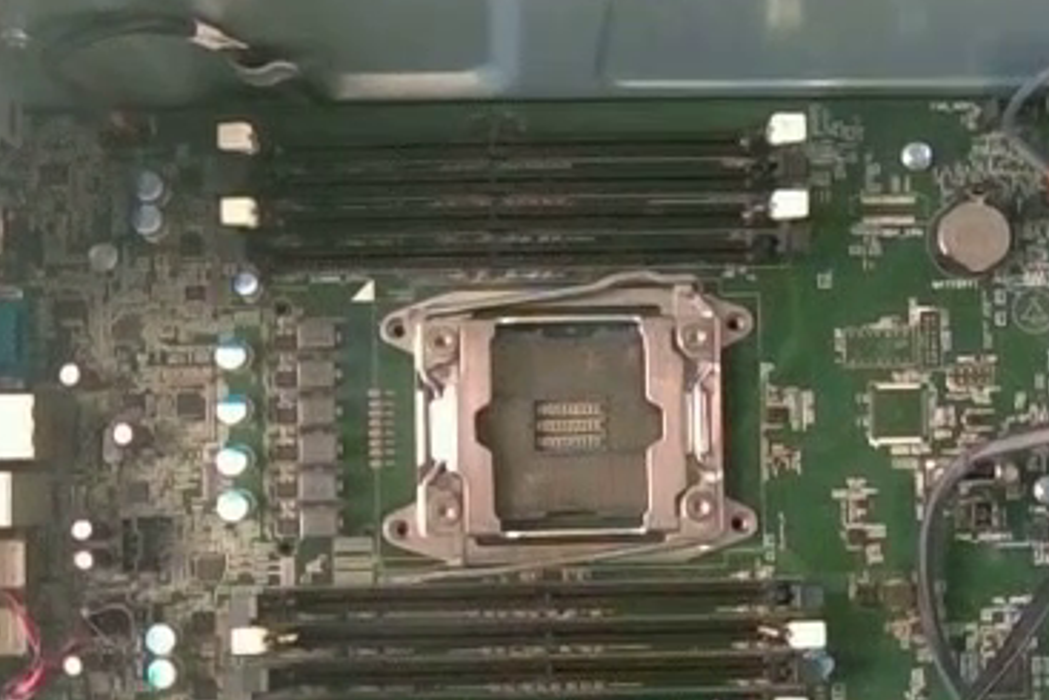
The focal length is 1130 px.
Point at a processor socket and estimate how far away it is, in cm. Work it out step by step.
Pixel: (567, 404)
Opposite edges: (418, 426), (721, 418)
Apparent size = sqrt((721 - 418)^2 + (426 - 418)^2) = 303 px
Physical size: about 8.5 cm
Depth = focal length * physical size / apparent size = 1130 * 8.5 / 303 = 31.7 cm
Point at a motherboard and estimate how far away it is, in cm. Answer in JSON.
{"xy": [490, 447], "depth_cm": 31.5}
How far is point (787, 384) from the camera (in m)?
0.320
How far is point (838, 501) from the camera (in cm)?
31.9
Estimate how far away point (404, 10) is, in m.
0.266
